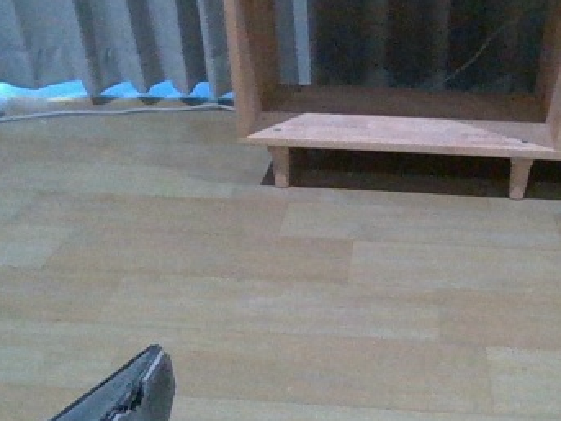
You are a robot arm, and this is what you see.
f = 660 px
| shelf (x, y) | (x=414, y=131) |
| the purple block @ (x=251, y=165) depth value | No purple block visible. |
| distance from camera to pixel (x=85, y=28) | 1.71 metres. |
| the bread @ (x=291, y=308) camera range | Not found. |
